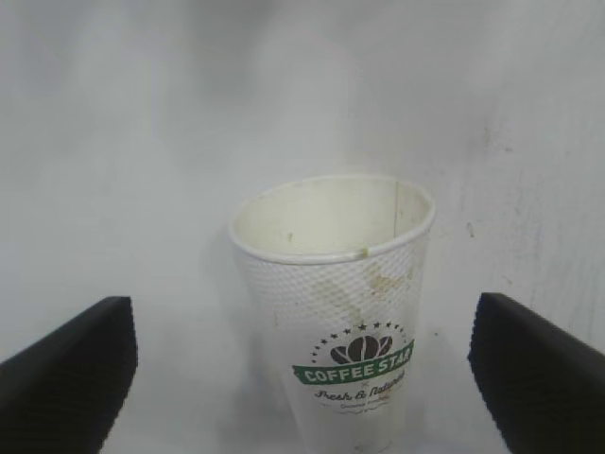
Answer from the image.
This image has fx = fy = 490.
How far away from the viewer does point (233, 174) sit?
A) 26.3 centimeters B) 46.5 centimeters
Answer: A
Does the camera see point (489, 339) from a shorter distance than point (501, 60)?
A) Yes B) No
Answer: A
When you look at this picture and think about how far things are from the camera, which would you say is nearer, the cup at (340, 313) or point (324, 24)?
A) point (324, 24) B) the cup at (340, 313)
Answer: B
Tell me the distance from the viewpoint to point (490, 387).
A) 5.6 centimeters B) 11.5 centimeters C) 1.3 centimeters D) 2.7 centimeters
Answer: B
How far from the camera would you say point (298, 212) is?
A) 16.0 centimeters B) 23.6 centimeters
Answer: B
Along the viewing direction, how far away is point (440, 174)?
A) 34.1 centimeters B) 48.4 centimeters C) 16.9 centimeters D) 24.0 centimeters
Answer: D
